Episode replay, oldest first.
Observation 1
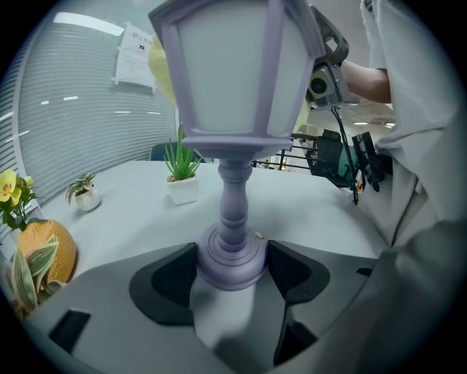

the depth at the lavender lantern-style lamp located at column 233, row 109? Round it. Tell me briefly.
Roughly 0.03 meters from the viewpoint.

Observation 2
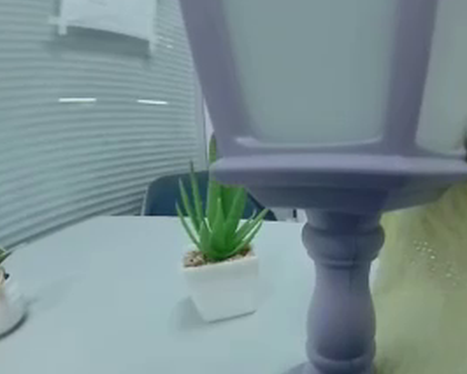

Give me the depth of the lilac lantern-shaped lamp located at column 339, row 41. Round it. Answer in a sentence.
The lilac lantern-shaped lamp located at column 339, row 41 sits about 0.03 meters away.

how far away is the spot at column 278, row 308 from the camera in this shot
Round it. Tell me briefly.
About 0.18 meters.

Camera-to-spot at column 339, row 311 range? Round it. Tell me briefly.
Looks like 0.05 meters.

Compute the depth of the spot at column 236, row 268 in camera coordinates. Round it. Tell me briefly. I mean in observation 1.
0.08 meters from the camera.

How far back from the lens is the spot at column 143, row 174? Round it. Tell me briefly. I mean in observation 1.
About 0.31 meters.

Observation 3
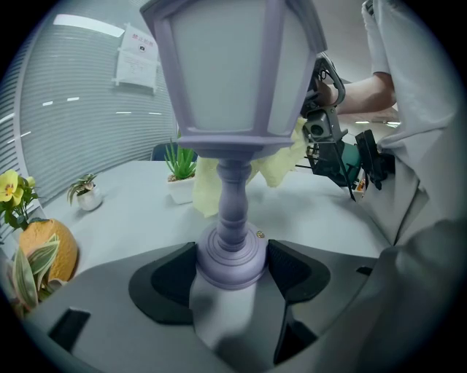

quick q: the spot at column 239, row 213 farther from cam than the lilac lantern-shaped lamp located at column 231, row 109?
Yes

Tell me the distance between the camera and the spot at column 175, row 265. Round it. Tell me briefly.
0.06 meters, roughly.

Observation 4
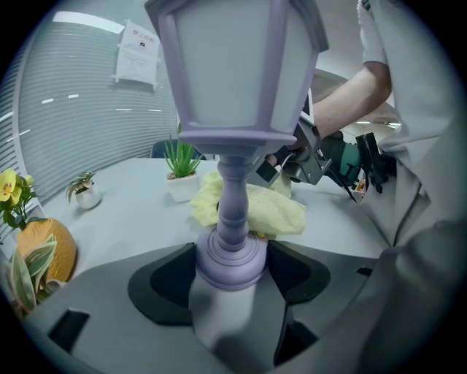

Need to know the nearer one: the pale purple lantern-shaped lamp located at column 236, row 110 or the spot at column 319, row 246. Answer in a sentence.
That's the pale purple lantern-shaped lamp located at column 236, row 110.

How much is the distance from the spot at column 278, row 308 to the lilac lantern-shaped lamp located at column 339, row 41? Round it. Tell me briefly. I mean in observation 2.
Best guess: 0.19 meters.

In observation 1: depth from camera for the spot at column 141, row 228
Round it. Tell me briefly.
Somewhere near 0.12 meters.

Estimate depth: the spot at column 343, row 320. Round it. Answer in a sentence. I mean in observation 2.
I'd estimate 0.05 meters.

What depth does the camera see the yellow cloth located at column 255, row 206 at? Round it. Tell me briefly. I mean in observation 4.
0.09 meters or so.

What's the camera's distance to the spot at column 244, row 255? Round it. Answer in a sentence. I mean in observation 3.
It's about 0.08 meters away.

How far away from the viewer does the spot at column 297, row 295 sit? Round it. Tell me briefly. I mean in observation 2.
Depth: 0.20 meters.

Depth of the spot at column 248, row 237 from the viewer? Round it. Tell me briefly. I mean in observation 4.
Depth: 0.10 meters.

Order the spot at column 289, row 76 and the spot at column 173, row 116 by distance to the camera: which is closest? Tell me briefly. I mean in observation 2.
The spot at column 289, row 76, I think.

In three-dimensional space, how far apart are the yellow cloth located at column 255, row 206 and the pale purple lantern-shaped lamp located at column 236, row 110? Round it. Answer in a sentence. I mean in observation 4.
I'd say 0.08 meters.

